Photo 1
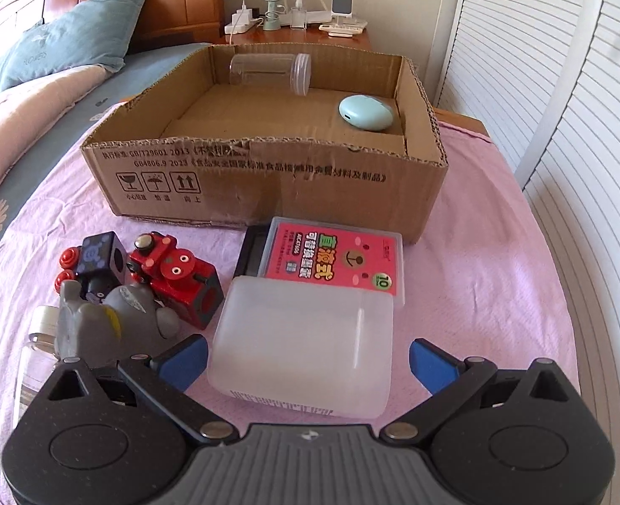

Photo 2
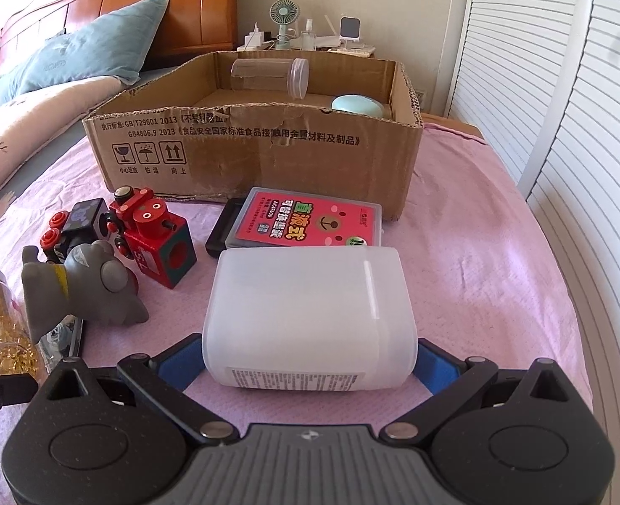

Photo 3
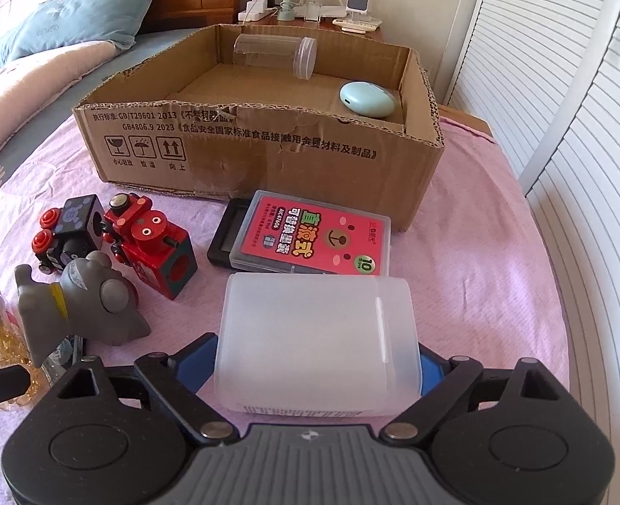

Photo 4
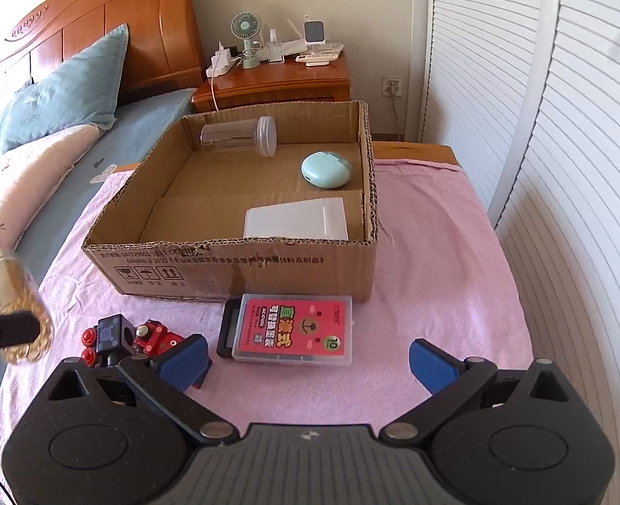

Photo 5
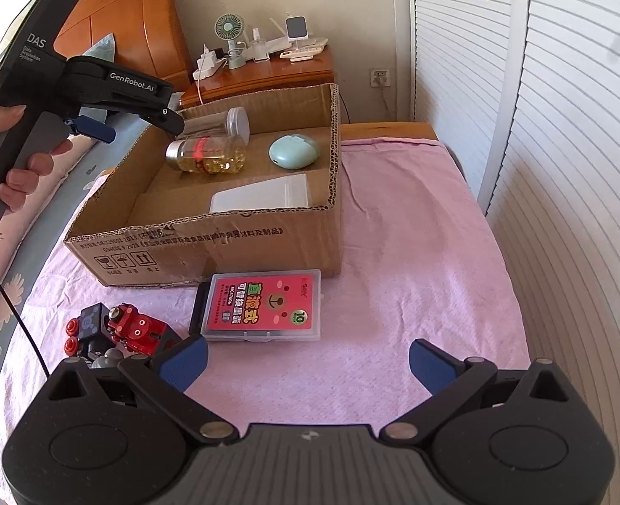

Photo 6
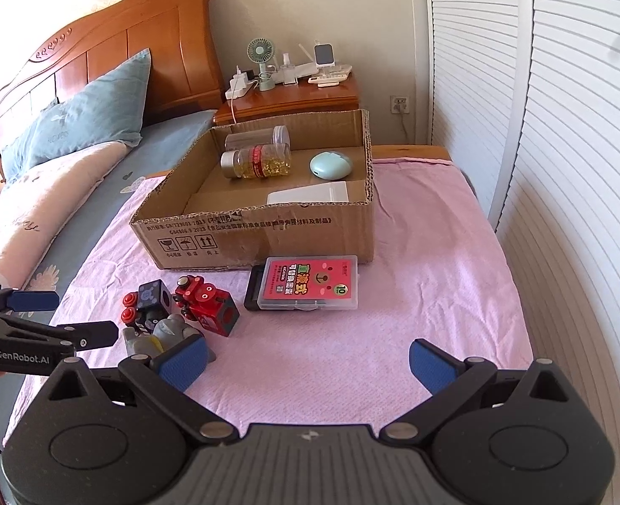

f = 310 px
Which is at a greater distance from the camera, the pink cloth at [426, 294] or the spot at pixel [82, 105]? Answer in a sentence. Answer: Measured from the camera, the farther of the pink cloth at [426, 294] and the spot at pixel [82, 105] is the spot at pixel [82, 105].
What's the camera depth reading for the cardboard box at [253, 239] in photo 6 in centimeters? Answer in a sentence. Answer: Seen from the camera, the cardboard box at [253, 239] in photo 6 lies at a depth of 29.7 centimetres.
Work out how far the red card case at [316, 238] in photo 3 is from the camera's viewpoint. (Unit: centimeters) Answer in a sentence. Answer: The camera is separated from the red card case at [316, 238] in photo 3 by 17.9 centimetres.
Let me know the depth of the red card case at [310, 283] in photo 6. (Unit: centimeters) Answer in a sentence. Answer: In camera coordinates, the red card case at [310, 283] in photo 6 has a depth of 28.0 centimetres.
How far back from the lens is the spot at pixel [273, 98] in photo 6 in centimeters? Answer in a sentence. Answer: The z-distance from the camera to the spot at pixel [273, 98] in photo 6 is 95.5 centimetres.
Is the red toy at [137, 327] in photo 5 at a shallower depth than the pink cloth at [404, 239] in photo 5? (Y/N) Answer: Y.
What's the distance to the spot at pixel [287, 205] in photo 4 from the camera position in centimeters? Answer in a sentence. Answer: The image puts the spot at pixel [287, 205] in photo 4 at a depth of 26.6 centimetres.
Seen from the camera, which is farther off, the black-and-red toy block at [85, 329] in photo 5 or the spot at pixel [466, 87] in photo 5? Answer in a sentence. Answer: Of the black-and-red toy block at [85, 329] in photo 5 and the spot at pixel [466, 87] in photo 5, the more distant from the viewpoint is the spot at pixel [466, 87] in photo 5.
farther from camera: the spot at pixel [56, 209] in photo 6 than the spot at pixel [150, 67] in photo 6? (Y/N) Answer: N.
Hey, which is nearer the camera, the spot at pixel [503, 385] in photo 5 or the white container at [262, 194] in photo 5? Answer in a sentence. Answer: Of the white container at [262, 194] in photo 5 and the spot at pixel [503, 385] in photo 5, the one nearer the lens is the spot at pixel [503, 385] in photo 5.
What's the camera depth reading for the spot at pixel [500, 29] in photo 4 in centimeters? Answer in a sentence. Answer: The spot at pixel [500, 29] in photo 4 is at a depth of 45.8 centimetres.
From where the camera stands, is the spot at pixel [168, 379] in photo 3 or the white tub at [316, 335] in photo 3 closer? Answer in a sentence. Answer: Checking the spot at pixel [168, 379] in photo 3 against the white tub at [316, 335] in photo 3, the one with less depth is the spot at pixel [168, 379] in photo 3.
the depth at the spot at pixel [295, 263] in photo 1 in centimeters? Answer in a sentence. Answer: The spot at pixel [295, 263] in photo 1 lies at roughly 18.9 centimetres from the camera.
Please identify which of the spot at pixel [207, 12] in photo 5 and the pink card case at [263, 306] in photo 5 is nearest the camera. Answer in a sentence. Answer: Of the two, the spot at pixel [207, 12] in photo 5 and the pink card case at [263, 306] in photo 5, the one nearest the camera is the pink card case at [263, 306] in photo 5.
